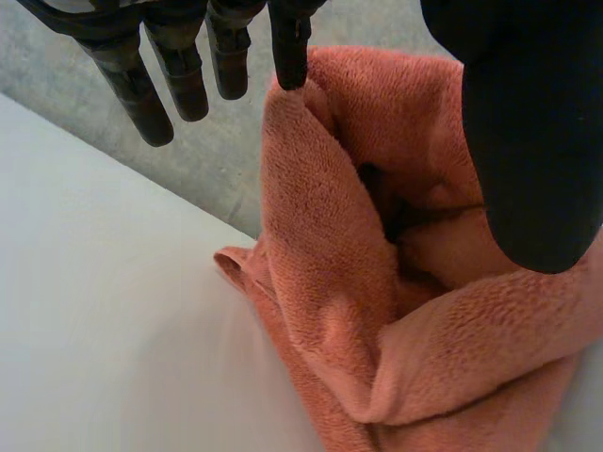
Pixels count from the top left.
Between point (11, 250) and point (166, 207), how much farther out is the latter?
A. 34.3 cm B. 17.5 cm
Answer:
B.
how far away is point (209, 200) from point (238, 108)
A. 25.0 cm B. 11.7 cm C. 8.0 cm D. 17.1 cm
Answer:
B.
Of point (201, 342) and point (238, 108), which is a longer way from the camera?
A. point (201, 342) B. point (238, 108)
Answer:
B.
